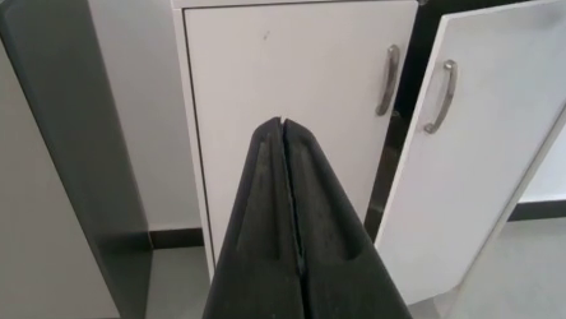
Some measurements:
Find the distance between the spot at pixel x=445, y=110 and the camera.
Somewhere near 50 centimeters.
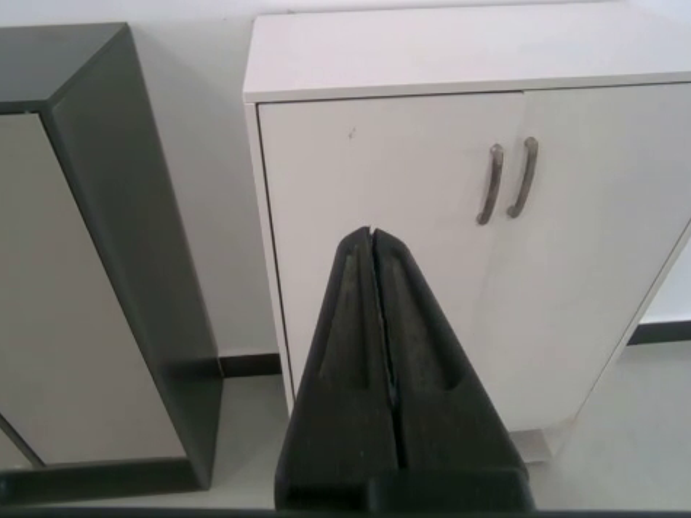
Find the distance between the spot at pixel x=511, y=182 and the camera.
Somewhere near 48 centimeters.
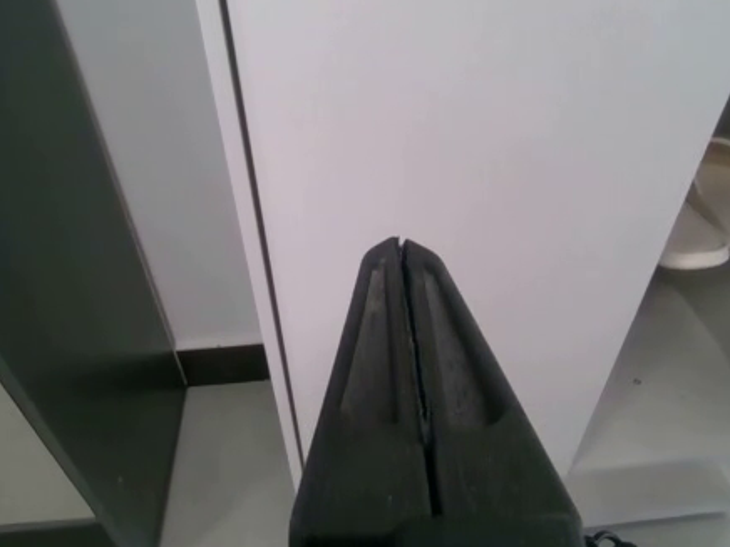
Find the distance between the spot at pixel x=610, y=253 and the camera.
Somewhere near 33 centimeters.
